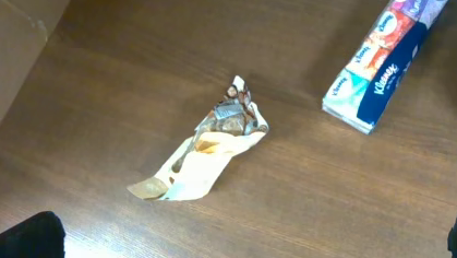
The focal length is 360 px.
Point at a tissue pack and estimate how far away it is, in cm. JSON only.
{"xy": [393, 39], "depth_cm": 46.9}
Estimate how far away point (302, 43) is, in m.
0.55
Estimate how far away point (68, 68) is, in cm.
59.5
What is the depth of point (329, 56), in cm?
53.8
